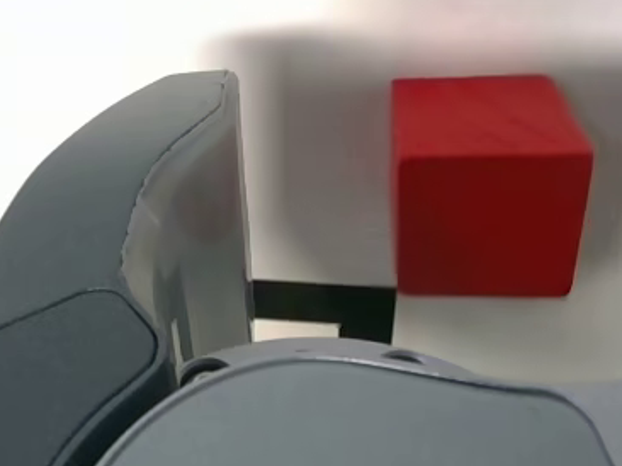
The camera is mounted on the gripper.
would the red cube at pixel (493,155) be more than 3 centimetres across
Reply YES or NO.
YES

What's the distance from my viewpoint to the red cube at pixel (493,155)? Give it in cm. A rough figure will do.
14 centimetres

